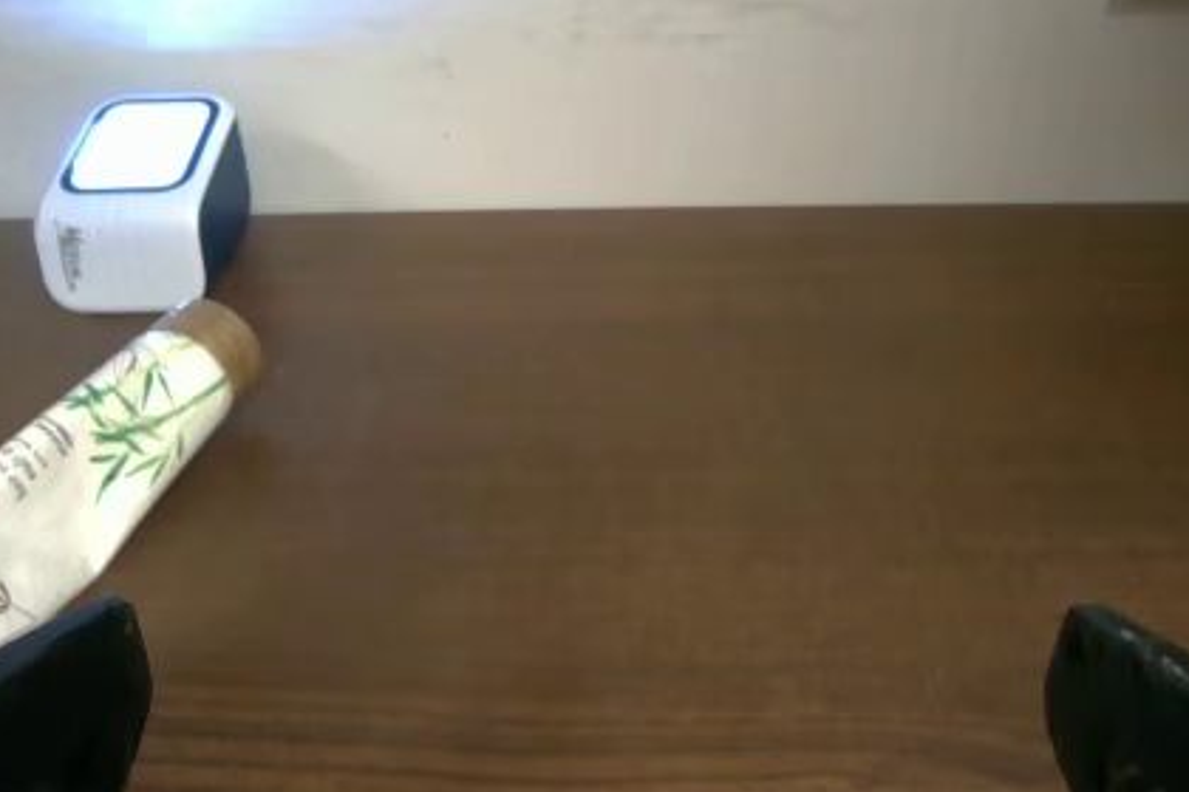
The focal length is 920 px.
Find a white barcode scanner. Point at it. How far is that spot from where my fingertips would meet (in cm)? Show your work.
Where the fingertips would meet: at (590, 650), depth ~ 9.5 cm
White barcode scanner: at (142, 207), depth ~ 49.1 cm
Forward = object depth - fingertip depth = 49.1 - 9.5 = 39.6 cm
Right of the fingertips ~ -24.1 cm
Down from the fingertips ~ -9.2 cm
Straight-line distance = sqrt(forward**2 + right**2 + down**2) = sqrt(39.6**2 + (-24.1)**2 + (-9.2)**2) = 47.3 cm
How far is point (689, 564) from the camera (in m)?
0.338
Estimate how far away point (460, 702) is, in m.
0.287
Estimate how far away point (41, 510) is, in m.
0.308
